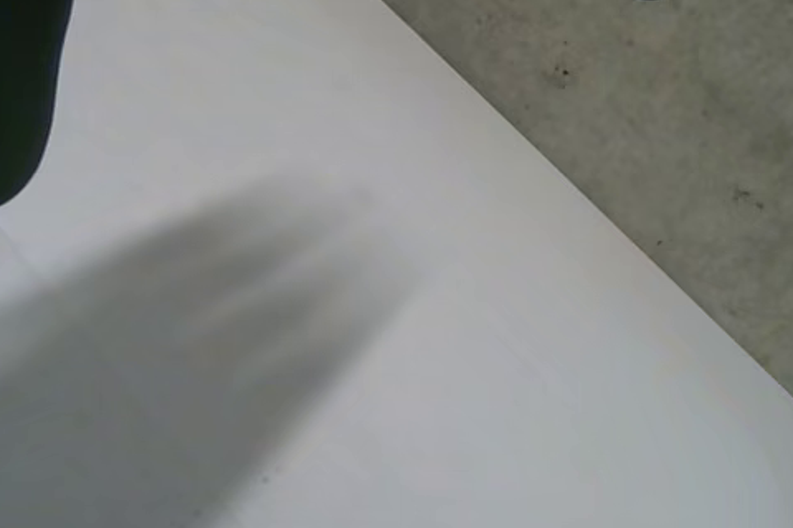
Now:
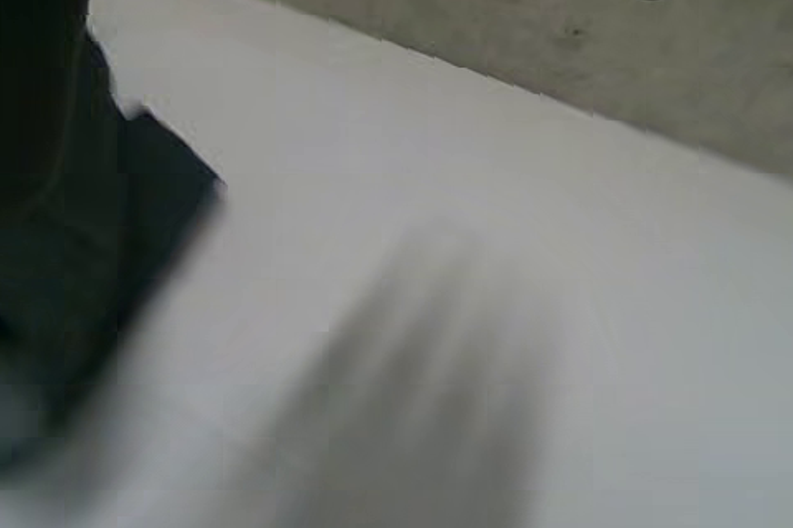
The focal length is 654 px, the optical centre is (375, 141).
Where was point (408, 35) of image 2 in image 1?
[409, 8]
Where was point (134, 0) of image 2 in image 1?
out of view
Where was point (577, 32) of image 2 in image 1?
[565, 74]
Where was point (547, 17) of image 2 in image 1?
[544, 48]
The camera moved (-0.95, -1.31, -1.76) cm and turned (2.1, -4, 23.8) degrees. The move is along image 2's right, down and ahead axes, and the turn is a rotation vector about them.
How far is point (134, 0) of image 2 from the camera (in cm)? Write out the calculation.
In image 1: out of view, so can't triangulate
Depth by eye: about 68.1 cm
